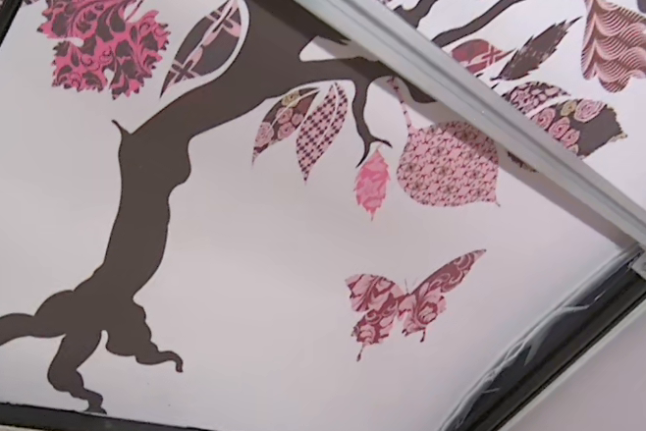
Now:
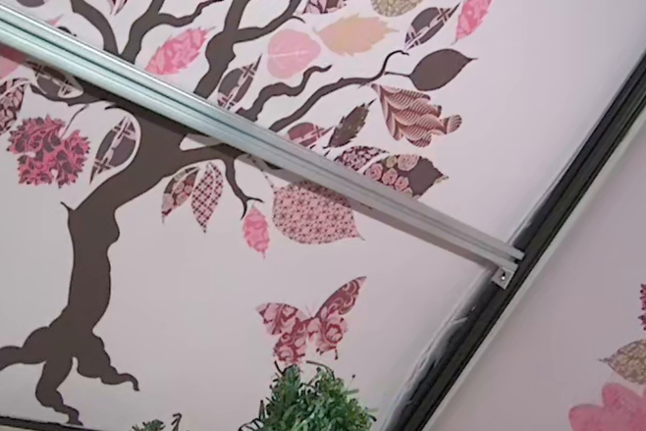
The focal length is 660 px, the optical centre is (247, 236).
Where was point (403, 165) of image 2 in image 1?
[581, 114]
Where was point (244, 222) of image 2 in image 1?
[360, 171]
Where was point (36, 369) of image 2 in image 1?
[51, 344]
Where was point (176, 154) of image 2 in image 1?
[292, 66]
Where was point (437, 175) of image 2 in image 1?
[615, 131]
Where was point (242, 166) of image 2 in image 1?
[378, 93]
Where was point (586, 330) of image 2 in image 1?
out of view
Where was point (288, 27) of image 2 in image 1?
out of view
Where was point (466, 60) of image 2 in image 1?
out of view
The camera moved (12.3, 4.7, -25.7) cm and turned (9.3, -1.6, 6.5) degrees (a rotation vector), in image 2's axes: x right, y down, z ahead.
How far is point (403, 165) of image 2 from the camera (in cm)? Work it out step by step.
In image 1: (581, 114)
Lens distortion: small, but non-square pixels can throw off triangulation
Depth by eye ~ 90.7 cm
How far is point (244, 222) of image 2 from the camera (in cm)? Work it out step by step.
In image 1: (360, 171)
Lens distortion: small
Corrected for the turn = (360, 171) rotated by (-9.3, 1.6, -6.5) degrees = (377, 265)
Shift in x = 377 - 244 = 133 px
Pixels from centre = 377 - 247 = 130 px
Depth = (focal length * move right - pixels from centre * move ahead) / shift = (660 * 12.3 - 130 * (-25.7)) / 133 = (8118 - (-3341)) / 133 = 11459 / 133 = 86.2 cm
